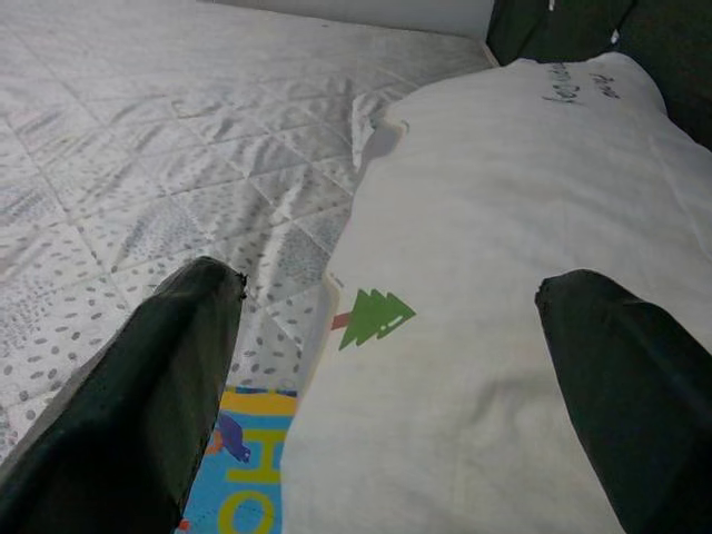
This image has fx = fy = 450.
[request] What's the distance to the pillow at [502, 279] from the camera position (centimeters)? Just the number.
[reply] 22.9
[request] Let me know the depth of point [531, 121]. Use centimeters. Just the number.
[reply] 33.6
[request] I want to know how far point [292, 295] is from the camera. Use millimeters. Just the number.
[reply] 421
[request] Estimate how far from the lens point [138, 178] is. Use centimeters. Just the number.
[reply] 52.8
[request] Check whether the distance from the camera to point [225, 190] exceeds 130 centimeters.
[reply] no
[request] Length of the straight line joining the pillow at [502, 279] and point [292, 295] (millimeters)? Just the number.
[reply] 235
